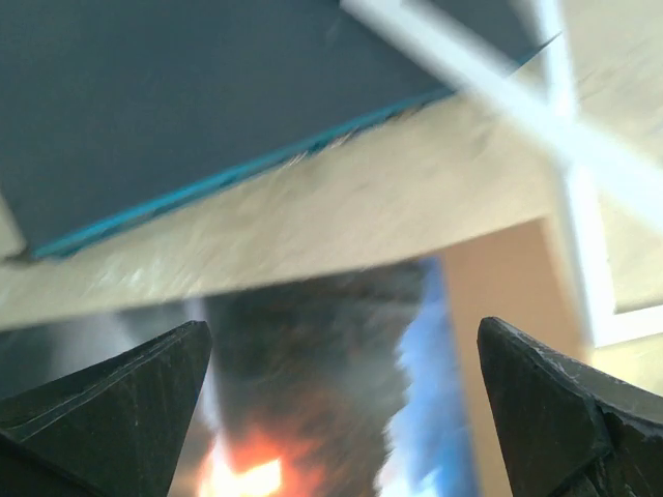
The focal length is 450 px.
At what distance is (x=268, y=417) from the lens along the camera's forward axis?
351 millimetres

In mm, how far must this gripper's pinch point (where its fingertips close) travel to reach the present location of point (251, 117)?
228

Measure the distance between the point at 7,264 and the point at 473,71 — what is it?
0.39m

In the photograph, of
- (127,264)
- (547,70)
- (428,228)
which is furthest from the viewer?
(547,70)

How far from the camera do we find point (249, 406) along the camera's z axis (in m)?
0.35

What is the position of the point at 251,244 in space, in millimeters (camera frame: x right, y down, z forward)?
(-63, -3, 364)

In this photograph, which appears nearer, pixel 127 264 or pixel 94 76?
pixel 94 76

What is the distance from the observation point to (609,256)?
1.462ft

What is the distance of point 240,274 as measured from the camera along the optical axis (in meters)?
0.36

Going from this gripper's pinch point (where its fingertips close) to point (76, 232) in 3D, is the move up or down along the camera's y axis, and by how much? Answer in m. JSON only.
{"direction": "up", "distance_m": 0.037}

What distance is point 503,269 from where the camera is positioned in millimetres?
413

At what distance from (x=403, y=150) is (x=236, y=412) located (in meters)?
0.26

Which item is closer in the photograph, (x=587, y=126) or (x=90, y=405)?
(x=90, y=405)

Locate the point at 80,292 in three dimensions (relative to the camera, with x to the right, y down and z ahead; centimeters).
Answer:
(-18.0, 3.2, 33.3)

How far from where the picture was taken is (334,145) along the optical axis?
38.9cm

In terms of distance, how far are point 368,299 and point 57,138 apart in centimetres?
25.0

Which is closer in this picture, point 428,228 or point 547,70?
point 428,228

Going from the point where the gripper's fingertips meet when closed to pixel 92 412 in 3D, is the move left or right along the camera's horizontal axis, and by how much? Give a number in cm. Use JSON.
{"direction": "left", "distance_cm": 4.9}

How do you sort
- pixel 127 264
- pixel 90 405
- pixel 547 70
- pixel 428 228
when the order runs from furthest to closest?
pixel 547 70 → pixel 428 228 → pixel 127 264 → pixel 90 405

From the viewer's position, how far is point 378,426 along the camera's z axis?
36.9cm

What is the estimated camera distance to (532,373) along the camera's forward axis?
0.323 feet

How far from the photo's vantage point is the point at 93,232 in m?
0.30

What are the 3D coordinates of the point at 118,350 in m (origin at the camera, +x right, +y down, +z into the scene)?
(-0.154, 0.075, 0.335)

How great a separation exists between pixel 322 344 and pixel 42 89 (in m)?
0.26

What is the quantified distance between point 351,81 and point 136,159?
6.66 inches

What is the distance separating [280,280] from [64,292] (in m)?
0.15

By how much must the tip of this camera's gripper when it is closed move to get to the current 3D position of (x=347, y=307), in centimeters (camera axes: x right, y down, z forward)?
(1.0, 2.3, 22.6)
